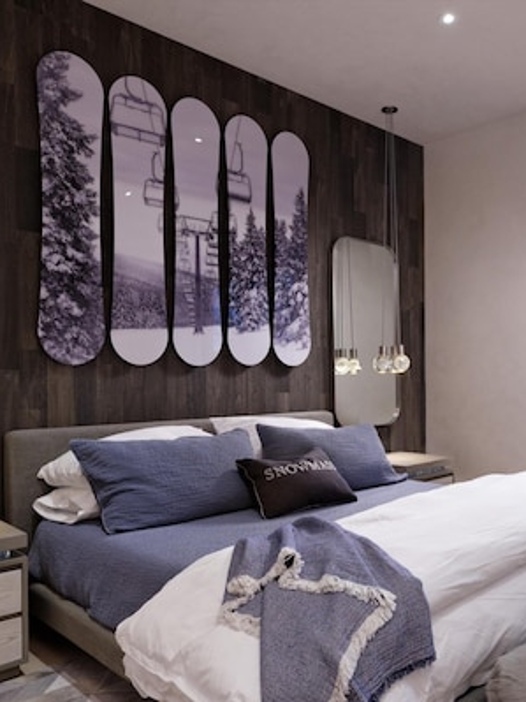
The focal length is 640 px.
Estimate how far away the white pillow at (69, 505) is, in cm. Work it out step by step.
Edges: (32, 508), (97, 504)
Actual span ≈ 27.9 cm
Span in pixels = √((97 - 32)² + (508 - 504)²) = 65 px
Distance = focal length · actual span / span in pixels = 640 · 27.9 / 65 = 274.7 cm
